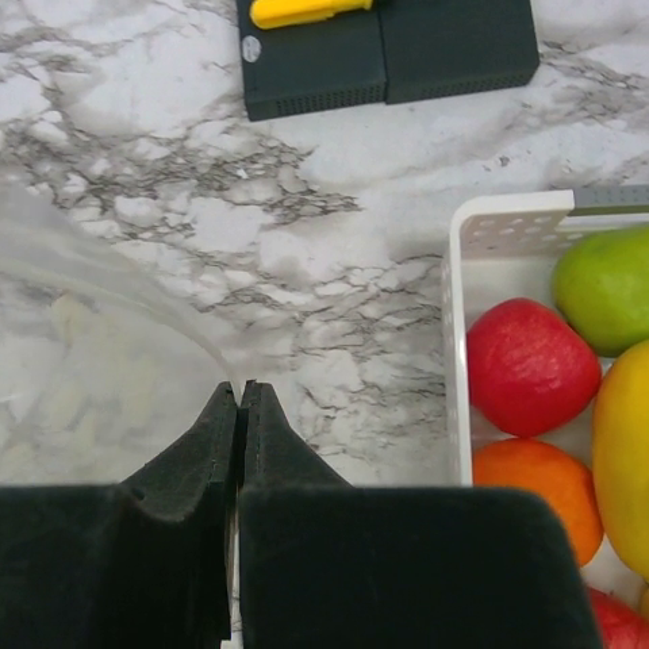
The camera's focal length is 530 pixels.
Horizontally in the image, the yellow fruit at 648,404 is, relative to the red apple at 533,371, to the right.
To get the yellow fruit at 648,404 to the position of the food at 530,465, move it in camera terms 0.045 metres to the left, 0.036 metres down and 0.027 metres forward.
